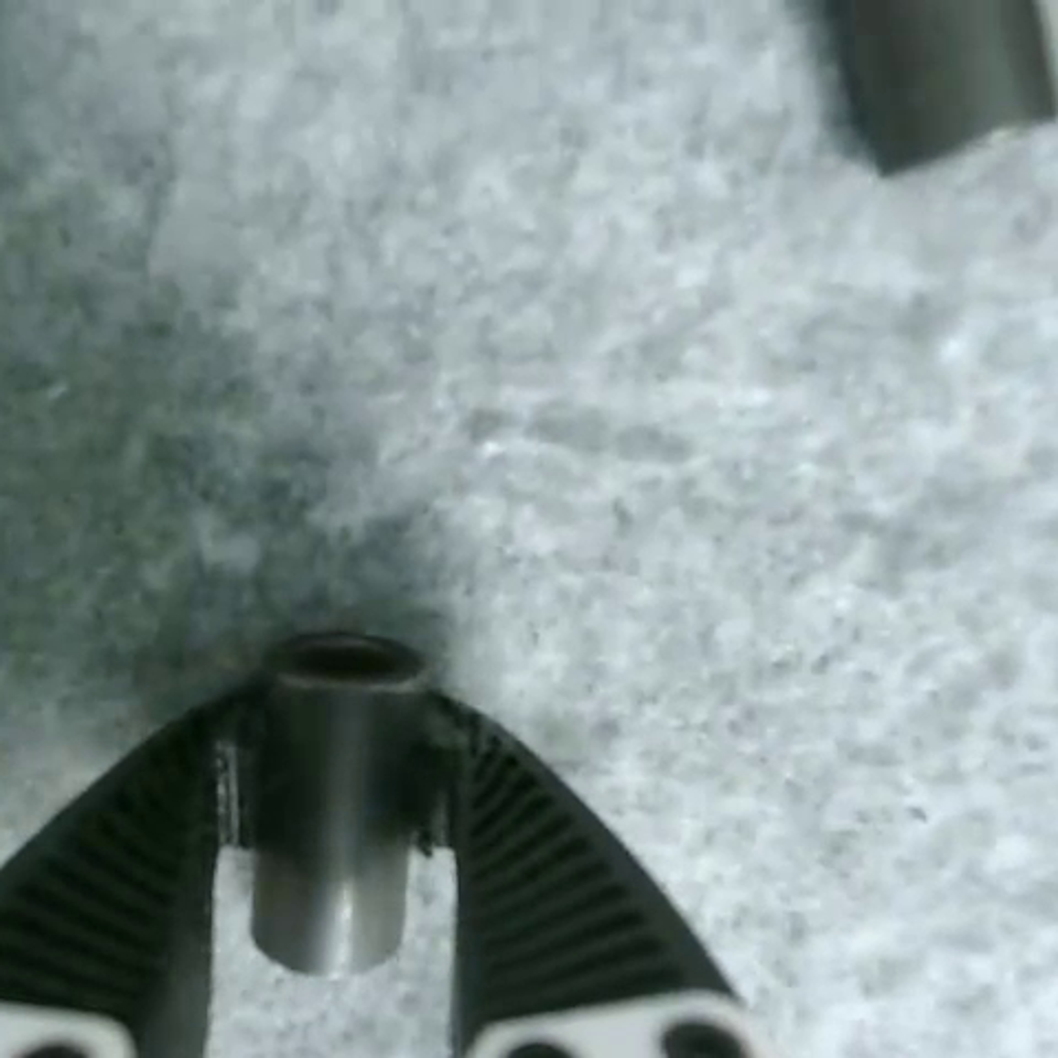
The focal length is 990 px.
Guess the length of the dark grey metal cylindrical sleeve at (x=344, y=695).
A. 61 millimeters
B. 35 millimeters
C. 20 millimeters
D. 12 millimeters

B. 35 millimeters

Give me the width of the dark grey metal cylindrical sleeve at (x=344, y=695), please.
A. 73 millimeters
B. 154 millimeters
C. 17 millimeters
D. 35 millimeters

C. 17 millimeters

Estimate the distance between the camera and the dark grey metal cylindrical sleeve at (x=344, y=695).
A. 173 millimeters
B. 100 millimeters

B. 100 millimeters

